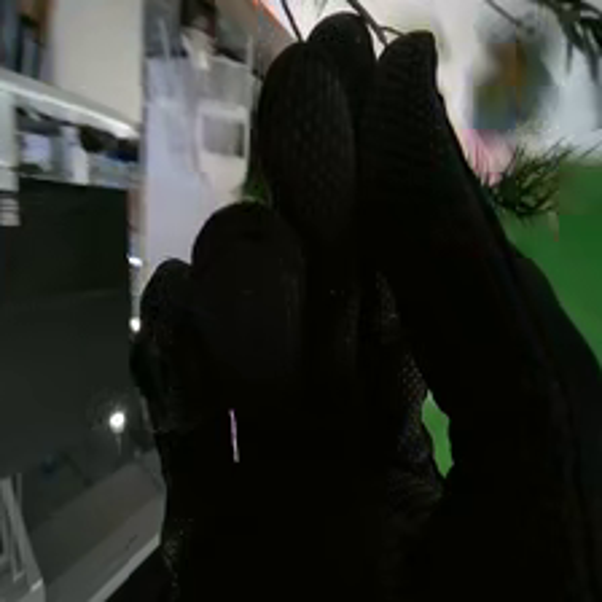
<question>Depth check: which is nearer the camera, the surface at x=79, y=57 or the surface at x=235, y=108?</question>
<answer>the surface at x=79, y=57</answer>
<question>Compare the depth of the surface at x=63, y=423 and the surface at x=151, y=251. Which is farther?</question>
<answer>the surface at x=151, y=251</answer>
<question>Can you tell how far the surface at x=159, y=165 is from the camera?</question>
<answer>2.97 m</answer>
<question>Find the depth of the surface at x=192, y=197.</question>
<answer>2.83 m</answer>
